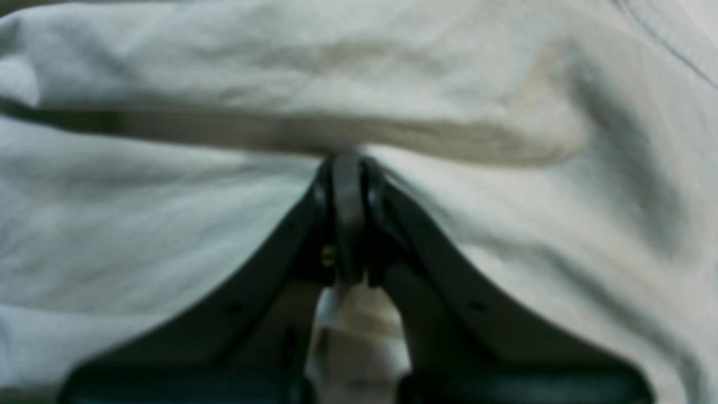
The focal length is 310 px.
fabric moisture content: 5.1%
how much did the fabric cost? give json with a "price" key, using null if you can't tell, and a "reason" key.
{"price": null, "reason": "can't tell the price from a photo"}

Point 571,54 is how far from the t-shirt at 169,237? [centimetres] A rough figure will do. Say it as you would aloud.
seventeen centimetres

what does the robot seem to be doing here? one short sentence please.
it seems to be gripping a piece of fabric, maybe to fold or move it.

Give me the range from the camera to the t-shirt at 169,237. [centimetres] A rough figure will do. Say it as you would aloud.
eleven centimetres

Identify whichever of point 442,246 and point 571,54 lies farther from the camera.
point 571,54

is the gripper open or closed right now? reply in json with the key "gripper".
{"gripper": "closed"}

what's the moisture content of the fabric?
it's 5.1%

